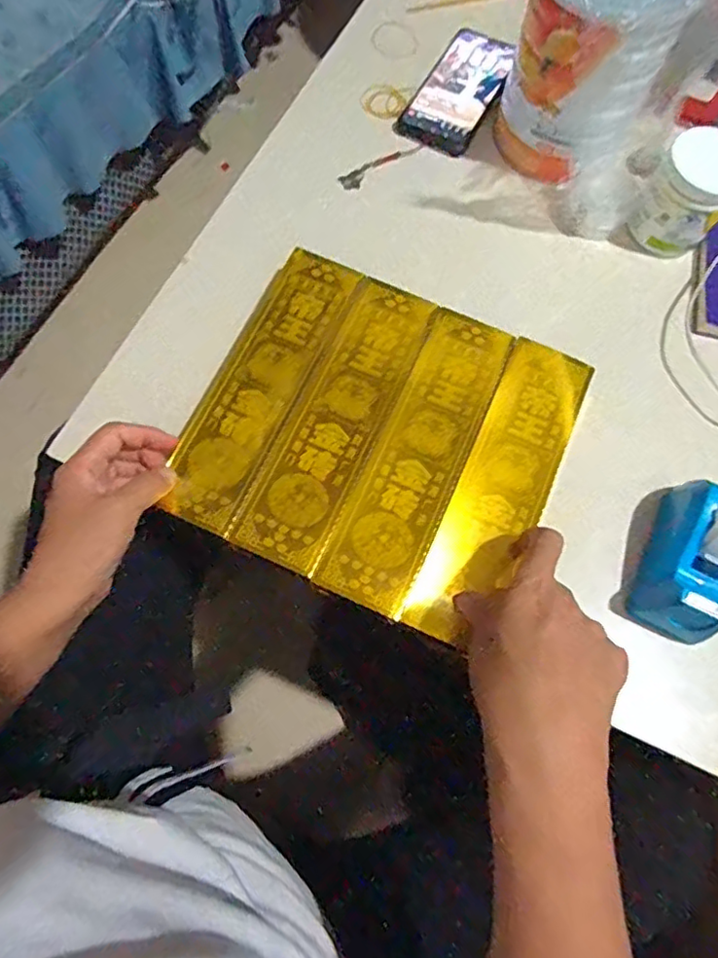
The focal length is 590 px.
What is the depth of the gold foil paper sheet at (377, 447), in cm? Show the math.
Edges: (217, 373), (541, 518)
Actual size across the line of sight: about 27.4 cm
Apparent size = sqrt((541 - 217)^2 + (518 - 373)^2) = 355 px
Distance = focal length * actual size / apparent size = 590 * 27.4 / 355 = 45.5 cm
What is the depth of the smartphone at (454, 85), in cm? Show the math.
Edges: (490, 38), (425, 145)
Actual size across the line of sight: about 12.9 cm
Apparent size = sqrt((490 - 425)^2 + (145 - 38)^2) = 125 px
Distance = focal length * actual size / apparent size = 590 * 12.9 / 125 = 60.9 cm
